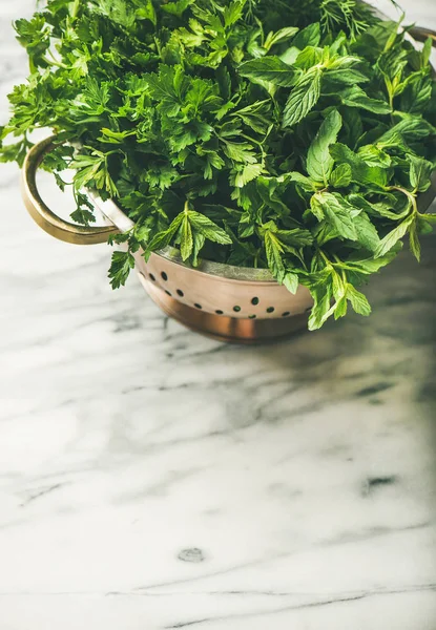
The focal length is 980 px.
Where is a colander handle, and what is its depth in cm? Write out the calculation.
Position in the image: (46, 212)
Endpoints: (24, 160), (82, 244)
Size in pixels = √((82 - 24)² + (244 - 160)²) = 102 px
Actual size ≈ 6.7 cm
Depth = focal length × actual size / size in pixels = 980 × 6.7 / 102 = 64.4 cm
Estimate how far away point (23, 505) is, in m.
0.715
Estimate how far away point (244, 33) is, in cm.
64.9
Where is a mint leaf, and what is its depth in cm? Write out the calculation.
Position in the image: (303, 98)
Endpoints: (286, 126), (319, 68)
Size in pixels = √((319 - 286)² + (126 - 68)²) = 67 px
Actual size ≈ 4.1 cm
Depth = focal length × actual size / size in pixels = 980 × 4.1 / 67 = 60.0 cm
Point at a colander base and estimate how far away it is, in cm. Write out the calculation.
Position in the image: (226, 322)
Endpoints: (144, 287), (304, 331)
Size in pixels = √((304 - 144)² + (331 - 287)²) = 166 px
Actual size ≈ 13.0 cm
Depth = focal length × actual size / size in pixels = 980 × 13.0 / 166 = 76.7 cm
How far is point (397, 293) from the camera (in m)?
0.806
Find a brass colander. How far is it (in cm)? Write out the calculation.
Position in the image: (185, 284)
Endpoints: (23, 189), (292, 332)
Size in pixels = √((292 - 23)² + (332 - 189)²) = 305 px
Actual size ≈ 20.8 cm
Depth = focal length × actual size / size in pixels = 980 × 20.8 / 305 = 66.8 cm
